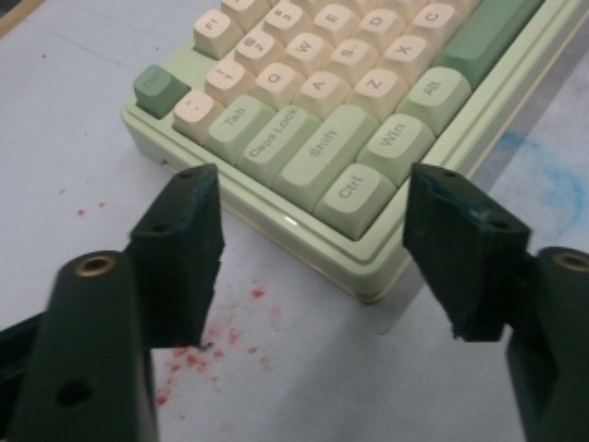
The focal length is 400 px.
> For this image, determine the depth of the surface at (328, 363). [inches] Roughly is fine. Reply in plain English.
The surface at (328, 363) is at a depth of 5 inches.
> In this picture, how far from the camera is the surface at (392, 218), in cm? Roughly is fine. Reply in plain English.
Looking through the camera, the surface at (392, 218) is about 13 centimetres away.
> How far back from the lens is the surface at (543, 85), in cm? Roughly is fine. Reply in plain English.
In this image, the depth of the surface at (543, 85) is roughly 16 centimetres.
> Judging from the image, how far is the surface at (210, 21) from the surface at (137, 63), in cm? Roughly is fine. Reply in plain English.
The estimated distance from the surface at (137, 63) to the surface at (210, 21) is 10 centimetres.
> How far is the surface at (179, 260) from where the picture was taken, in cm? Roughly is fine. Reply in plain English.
The surface at (179, 260) appears at a camera distance of 8 centimetres.
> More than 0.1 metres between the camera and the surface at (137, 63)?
Yes
